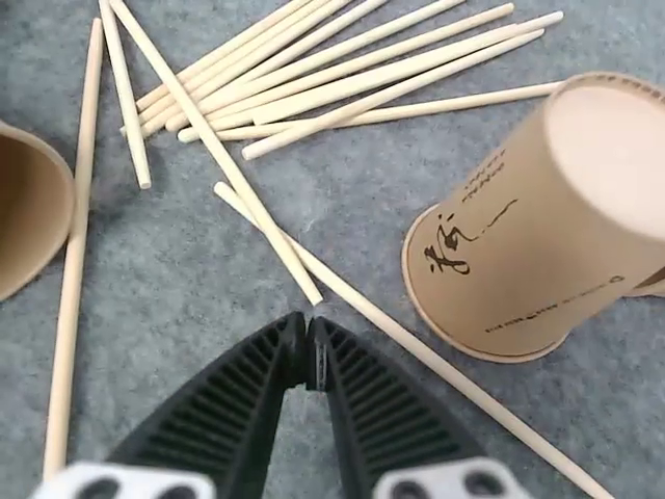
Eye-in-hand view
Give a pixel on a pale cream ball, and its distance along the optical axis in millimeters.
not visible
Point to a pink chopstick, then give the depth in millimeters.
not in the image
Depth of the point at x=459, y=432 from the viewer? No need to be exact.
about 89 millimeters
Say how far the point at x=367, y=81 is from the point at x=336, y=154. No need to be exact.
about 36 millimeters
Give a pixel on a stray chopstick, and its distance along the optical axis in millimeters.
x=416, y=353, 172 millimeters
